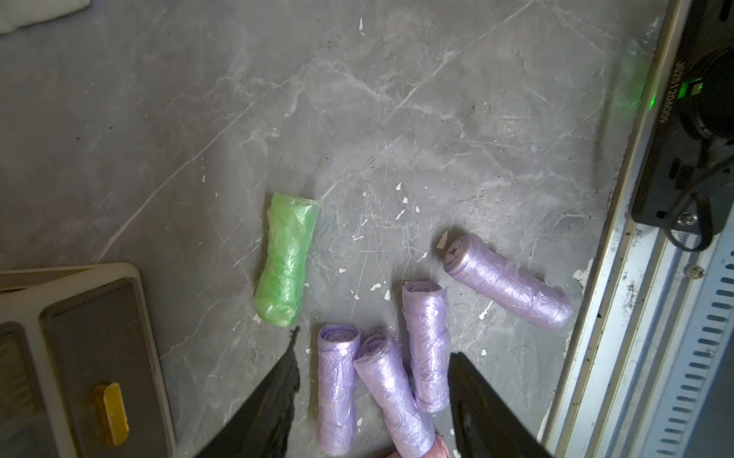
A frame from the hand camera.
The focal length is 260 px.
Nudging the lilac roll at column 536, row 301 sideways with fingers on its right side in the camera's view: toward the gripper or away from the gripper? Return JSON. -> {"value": "toward the gripper"}
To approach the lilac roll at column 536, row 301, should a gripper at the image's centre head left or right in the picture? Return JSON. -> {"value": "right"}
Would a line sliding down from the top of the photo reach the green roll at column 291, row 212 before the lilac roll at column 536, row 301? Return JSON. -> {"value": "yes"}
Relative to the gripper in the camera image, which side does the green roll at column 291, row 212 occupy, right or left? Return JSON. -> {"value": "left"}
